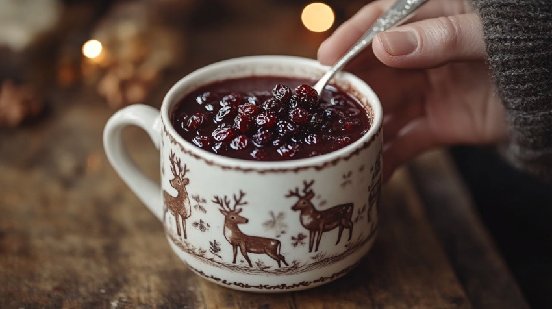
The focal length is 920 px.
(1) In this picture, how far from the camera is the mug handle at pixel (x=123, y=157)? No need to be exact.
Solution: 42 cm
(2) How far is the ceramic mug at pixel (x=259, y=194) from me, looking through this camera? No need to be exact.
Solution: 35 cm
(3) what depth is the dark red drink at
No need to be exact.
Solution: 38 cm
(4) which of the point at (x=314, y=72) and the mug rim does the camera see from farther away
Solution: The point at (x=314, y=72)
(5) What's the depth of the point at (x=388, y=222) in this frame? No need to be exact.
Solution: 45 cm
(6) Need depth of the point at (x=264, y=185) from the camera. No need to be exact.
Solution: 35 cm
(7) How far away from the viewer does the point at (x=137, y=230) sit? No need to be exact.
Solution: 45 cm
